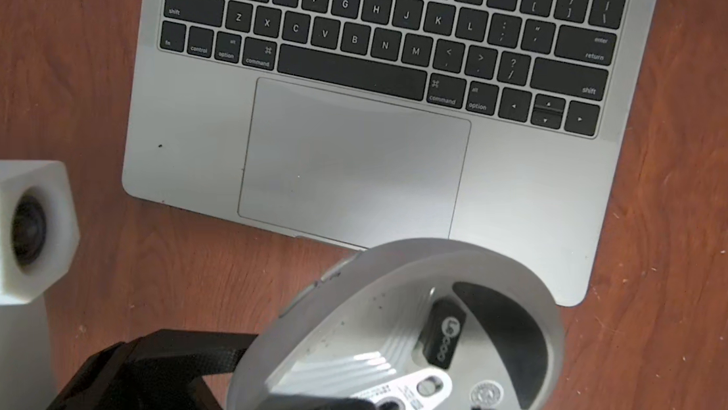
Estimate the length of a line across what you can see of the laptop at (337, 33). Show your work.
True size ≈ 30.9 cm
Edges: (140, 21), (642, 52)
Size in the image = √((642 − 140)² + (52 − 21)²) = 503 px
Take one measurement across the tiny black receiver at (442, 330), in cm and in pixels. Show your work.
True size ≈ 1.8 cm
Edges: (431, 364), (453, 301)
Size in the image = √((453 − 431)² + (364 − 301)²) = 67 px
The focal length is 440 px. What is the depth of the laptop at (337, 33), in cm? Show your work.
Distance = focal length × true size ÷ size in the image = 440 × 30.9 ÷ 503 = 27.0 cm
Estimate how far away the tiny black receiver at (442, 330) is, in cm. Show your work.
Distance = focal length × true size ÷ size in the image = 440 × 1.8 ÷ 67 = 11.8 cm
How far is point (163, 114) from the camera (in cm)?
28.9
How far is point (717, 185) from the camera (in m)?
0.260
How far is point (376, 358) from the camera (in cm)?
12.9
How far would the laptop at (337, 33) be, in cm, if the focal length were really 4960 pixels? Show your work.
Distance = focal length × true size ÷ size in the image = 4960 × 30.9 ÷ 503 = 304.7 cm
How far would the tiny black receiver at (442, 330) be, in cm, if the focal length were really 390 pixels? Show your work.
Distance = focal length × true size ÷ size in the image = 390 × 1.8 ÷ 67 = 10.5 cm
